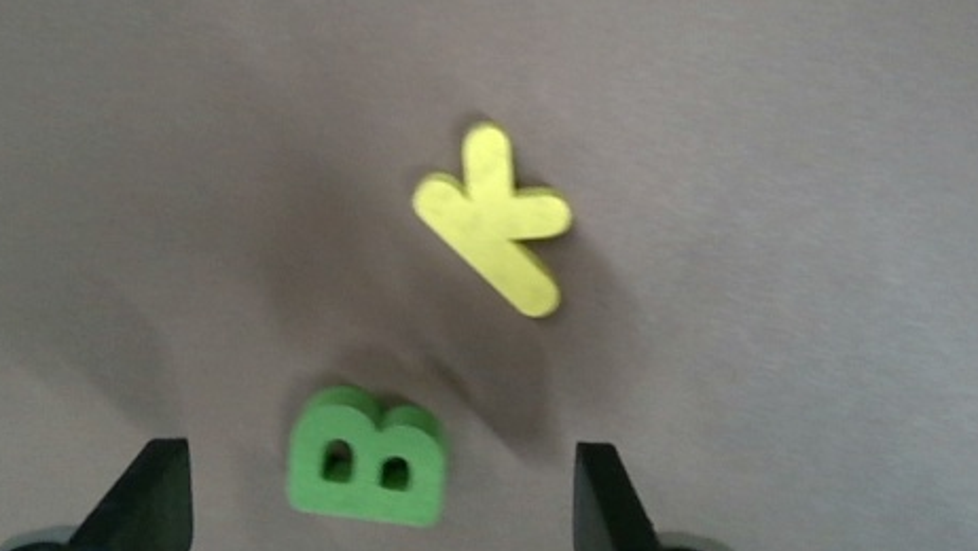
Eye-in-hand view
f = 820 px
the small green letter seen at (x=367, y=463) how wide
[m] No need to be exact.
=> 0.03 m
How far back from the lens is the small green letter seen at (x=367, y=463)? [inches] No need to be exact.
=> 6 in
